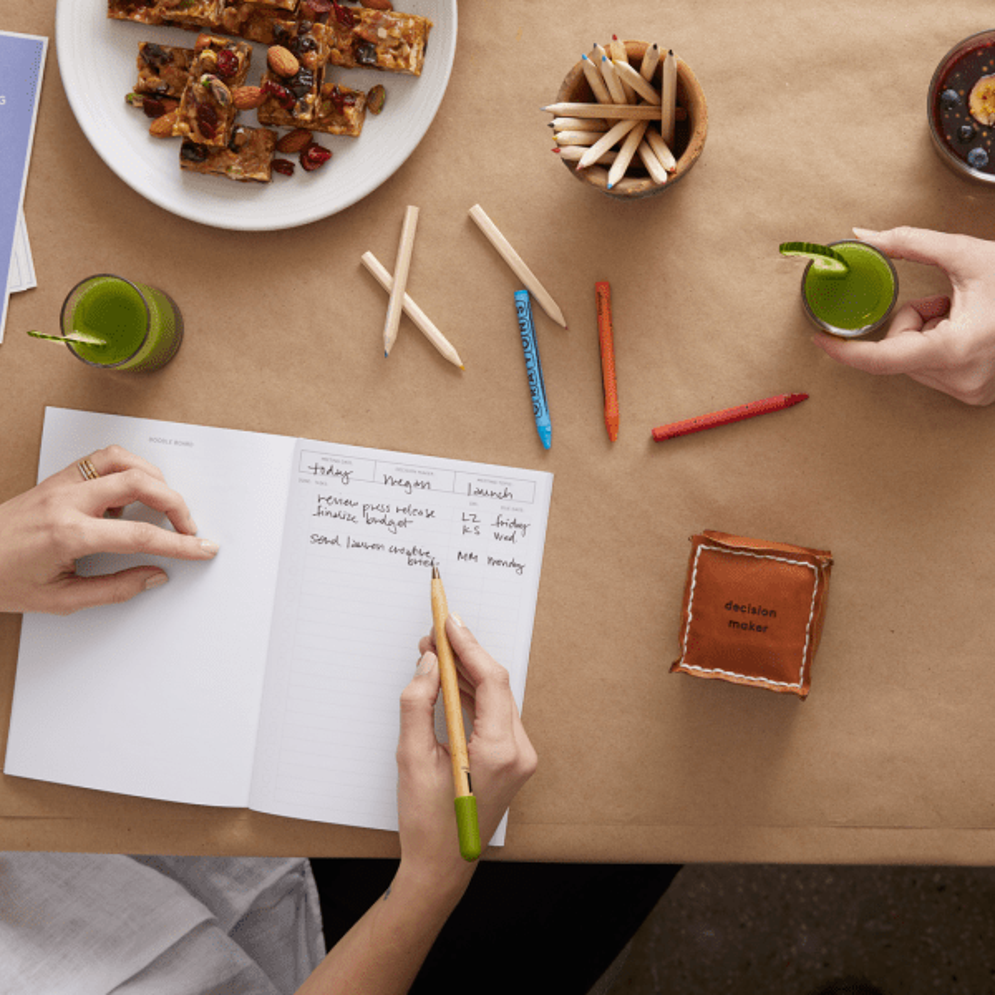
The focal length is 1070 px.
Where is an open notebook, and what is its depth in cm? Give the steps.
Position in the image: (272, 622)
Opposite edges: (9, 737), (546, 503)
Apparent span = sqrt((546 - 9)**2 + (737 - 503)**2) = 586 px
Physical span ~ 34.1 cm
Distance from the camera = focal length * physical span / apparent span = 1070 * 34.1 / 586 = 62.3 cm
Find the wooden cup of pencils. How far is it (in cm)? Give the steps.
Position in the image: (637, 166)
Opposite edges: (567, 168), (697, 80)
Apparent span = sqrt((697 - 567)**2 + (168 - 80)**2) = 157 px
Physical span ~ 8.4 cm
Distance from the camera = focal length * physical span / apparent span = 1070 * 8.4 / 157 = 57.2 cm
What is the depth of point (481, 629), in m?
0.62
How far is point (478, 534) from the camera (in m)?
0.63
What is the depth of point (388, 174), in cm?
60.7
